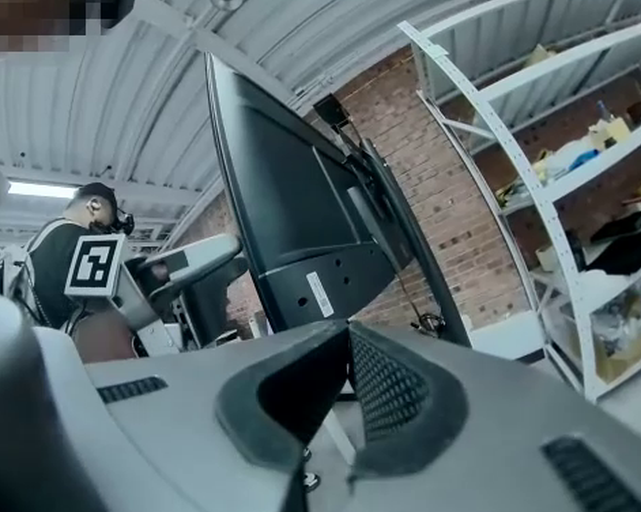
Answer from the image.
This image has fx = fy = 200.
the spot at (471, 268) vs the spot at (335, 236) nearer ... The spot at (335, 236).
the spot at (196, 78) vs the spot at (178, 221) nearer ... The spot at (196, 78).
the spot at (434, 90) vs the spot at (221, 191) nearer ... The spot at (434, 90).
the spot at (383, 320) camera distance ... 1.4 metres.
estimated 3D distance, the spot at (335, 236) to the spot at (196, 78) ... 2.0 metres.
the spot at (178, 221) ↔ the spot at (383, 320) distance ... 3.3 metres.
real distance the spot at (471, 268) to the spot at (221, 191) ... 2.7 metres.
